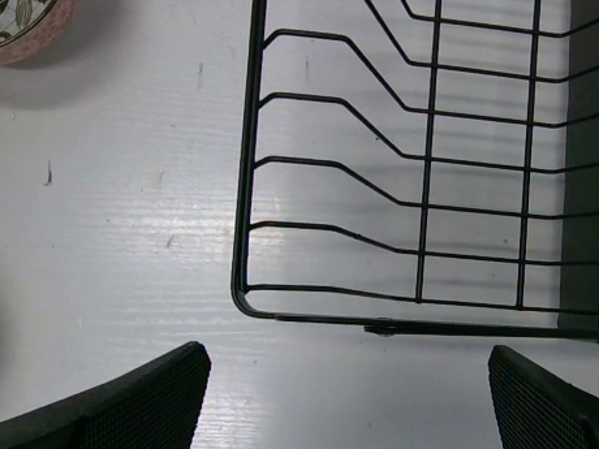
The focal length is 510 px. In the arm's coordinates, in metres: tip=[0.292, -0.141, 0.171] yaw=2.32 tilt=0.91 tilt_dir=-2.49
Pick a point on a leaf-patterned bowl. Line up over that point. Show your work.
Leaf-patterned bowl: at (5, 17)
Where the gripper would land: (327, 329)
Gap right in the picture: about -0.185 m
Gap up in the picture: about 0.177 m
Picture right, in the arm's axes = (cos(yaw), sin(yaw)) = (cos(2.32), sin(2.32)) = (-0.681, 0.732)
Picture up, in the arm's axes = (-sin(yaw), cos(yaw)) = (-0.732, -0.681)
Move = gap right * picture right + gap up * picture up = -0.185 * (-0.681, 0.732) + 0.177 * (-0.732, -0.681) = (-0.004, -0.256) m
New position = tip + move = (0.292, -0.141) + (-0.004, -0.256) = (0.288, -0.397) m
Distance to move = sqrt((-0.004)^2 + (-0.256)^2) = 0.256 m
Lined up before moving (within 0.02 m)? 0.256 >= 0.02, so no
